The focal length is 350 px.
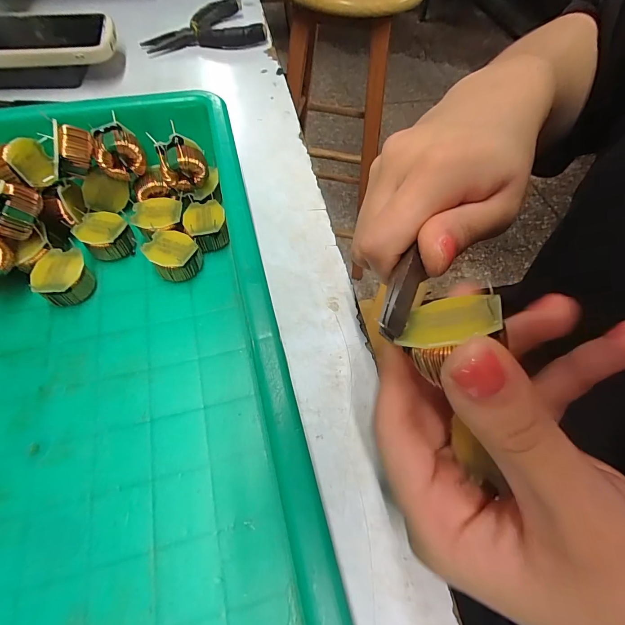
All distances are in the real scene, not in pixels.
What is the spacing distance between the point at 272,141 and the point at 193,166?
0.353 feet

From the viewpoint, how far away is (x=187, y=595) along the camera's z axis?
14.0cm

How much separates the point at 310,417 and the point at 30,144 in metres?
0.23

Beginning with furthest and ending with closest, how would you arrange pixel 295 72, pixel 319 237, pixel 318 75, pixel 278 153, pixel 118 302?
pixel 318 75
pixel 295 72
pixel 278 153
pixel 319 237
pixel 118 302

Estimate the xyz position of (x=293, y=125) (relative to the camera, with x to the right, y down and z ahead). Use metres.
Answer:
(-0.017, -0.167, 0.310)

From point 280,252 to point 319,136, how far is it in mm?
1471

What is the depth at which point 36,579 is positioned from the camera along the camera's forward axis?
141 mm

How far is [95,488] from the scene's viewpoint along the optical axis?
158 millimetres

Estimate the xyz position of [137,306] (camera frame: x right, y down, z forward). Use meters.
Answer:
(-0.104, -0.004, 0.207)

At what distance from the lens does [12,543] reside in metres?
0.15

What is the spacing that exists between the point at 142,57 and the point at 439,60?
7.272 feet

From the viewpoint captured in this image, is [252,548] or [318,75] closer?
[252,548]

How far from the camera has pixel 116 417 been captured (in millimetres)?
174

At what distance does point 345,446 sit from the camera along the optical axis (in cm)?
17.2

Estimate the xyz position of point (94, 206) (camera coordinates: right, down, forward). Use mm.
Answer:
(-146, -71, 233)

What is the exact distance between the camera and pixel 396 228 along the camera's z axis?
13.8 centimetres

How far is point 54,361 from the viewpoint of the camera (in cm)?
18.8

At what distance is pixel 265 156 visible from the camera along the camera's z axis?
285mm

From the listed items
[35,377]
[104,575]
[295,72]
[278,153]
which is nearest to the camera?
[104,575]

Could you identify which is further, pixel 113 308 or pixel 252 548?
pixel 113 308

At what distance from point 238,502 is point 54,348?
0.13 metres

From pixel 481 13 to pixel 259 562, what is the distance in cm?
296.1
